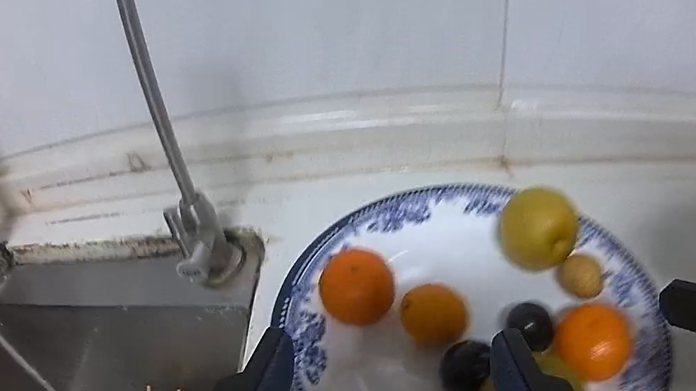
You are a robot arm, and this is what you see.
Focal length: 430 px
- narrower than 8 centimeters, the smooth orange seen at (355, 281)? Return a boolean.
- True
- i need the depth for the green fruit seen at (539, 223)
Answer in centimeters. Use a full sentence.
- From the viewpoint of this photo, the green fruit seen at (539, 223) is 22.5 centimeters away.
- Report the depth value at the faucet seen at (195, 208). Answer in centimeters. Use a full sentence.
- The range from the camera to the faucet seen at (195, 208) is 25.0 centimeters.
